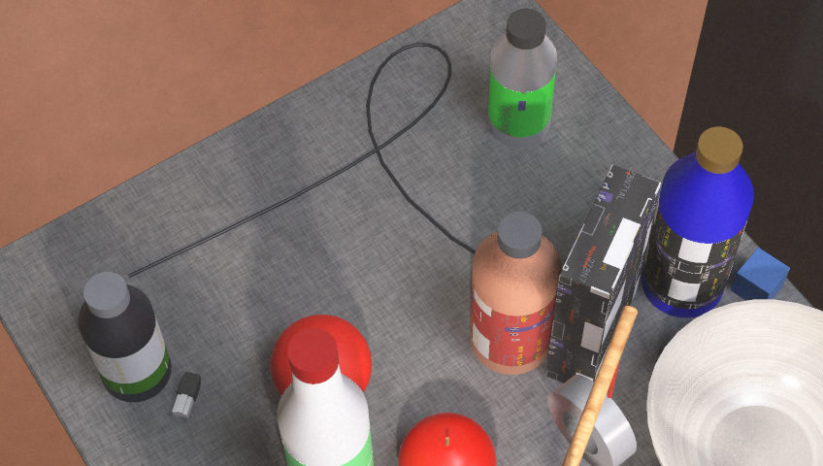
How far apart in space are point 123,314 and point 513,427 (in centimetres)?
30.1

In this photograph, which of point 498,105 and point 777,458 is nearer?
point 777,458

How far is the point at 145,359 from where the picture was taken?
1.13 metres

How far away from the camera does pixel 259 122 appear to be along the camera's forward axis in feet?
4.28

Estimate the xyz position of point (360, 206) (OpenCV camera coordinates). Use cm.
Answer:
(-4.1, -2.2, 126.0)

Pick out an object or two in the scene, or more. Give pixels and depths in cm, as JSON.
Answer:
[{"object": "bottle", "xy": [698, 226], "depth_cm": 108.8}, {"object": "cube", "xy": [760, 277], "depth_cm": 118.7}]

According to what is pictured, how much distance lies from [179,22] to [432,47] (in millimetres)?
1201

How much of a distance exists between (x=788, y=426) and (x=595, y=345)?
17.0 cm

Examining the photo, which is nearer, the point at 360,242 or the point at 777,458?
the point at 777,458

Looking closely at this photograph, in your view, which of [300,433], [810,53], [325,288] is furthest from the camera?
[810,53]

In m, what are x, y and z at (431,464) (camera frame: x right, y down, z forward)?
(0.014, 0.161, 1.079)

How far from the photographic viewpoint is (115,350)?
3.605 ft

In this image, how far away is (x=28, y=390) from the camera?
2140mm

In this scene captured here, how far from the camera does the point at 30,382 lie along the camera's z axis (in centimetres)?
214.5

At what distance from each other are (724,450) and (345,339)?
29.1 centimetres

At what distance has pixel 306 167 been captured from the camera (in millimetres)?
1280

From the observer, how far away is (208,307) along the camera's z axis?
1.22 meters

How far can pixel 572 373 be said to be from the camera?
1.16 meters
